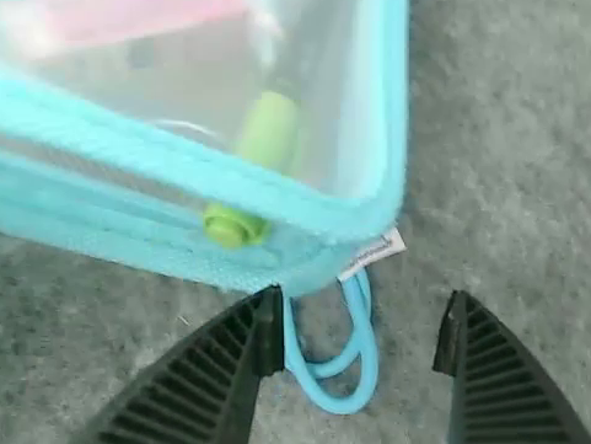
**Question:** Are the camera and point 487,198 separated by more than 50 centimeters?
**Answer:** No

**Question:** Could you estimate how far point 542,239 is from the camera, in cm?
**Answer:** Around 21.9 centimeters

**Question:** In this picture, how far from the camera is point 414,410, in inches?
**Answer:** Around 8.3 inches

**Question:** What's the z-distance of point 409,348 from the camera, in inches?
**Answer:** Around 8.4 inches

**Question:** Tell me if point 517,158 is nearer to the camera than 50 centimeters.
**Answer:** Yes

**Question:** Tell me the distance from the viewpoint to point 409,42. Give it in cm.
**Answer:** Around 22.5 centimeters

